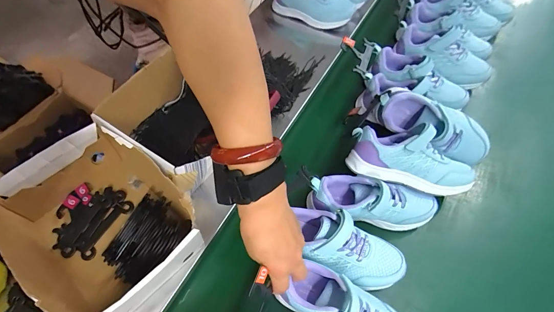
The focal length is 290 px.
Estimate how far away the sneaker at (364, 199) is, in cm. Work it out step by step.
Edges: (309, 184), (435, 215)
True span parallel to the image plane: about 19.6 cm
Span in the image = sqrt((435 - 309)^2 + (215 - 184)^2) = 130 px
Depth = focal length * true span / span in the image = 290 * 19.6 / 130 = 43.7 cm
